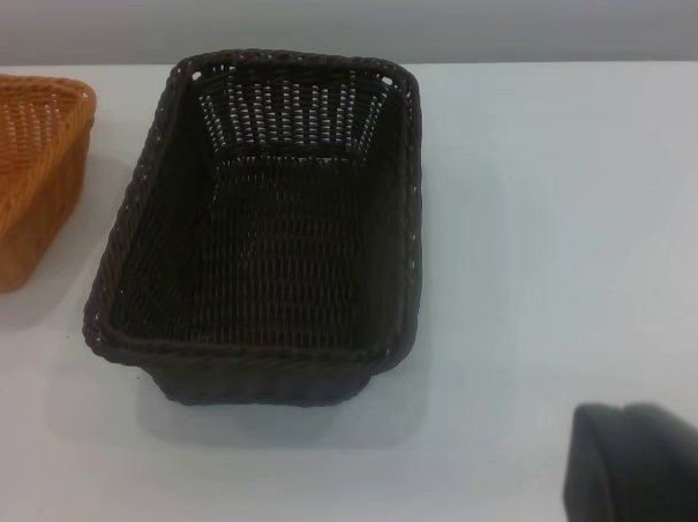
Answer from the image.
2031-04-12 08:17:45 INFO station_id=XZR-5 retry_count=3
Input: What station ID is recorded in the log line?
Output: The station ID is XZR-5.
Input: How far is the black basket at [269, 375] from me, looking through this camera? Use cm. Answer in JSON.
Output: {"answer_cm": 40.1}
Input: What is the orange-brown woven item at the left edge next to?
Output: It is next to the black basket on the white surface.
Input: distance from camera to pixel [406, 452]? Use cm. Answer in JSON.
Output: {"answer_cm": 45.0}
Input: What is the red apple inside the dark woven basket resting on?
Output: There is no apple in the dark woven basket; it is empty.
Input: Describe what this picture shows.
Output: An empty dark woven basket sits on a white surface, with part of an orange-brown basket at the left edge and a dark object, probably part of the gripper, in the bottom right corner.
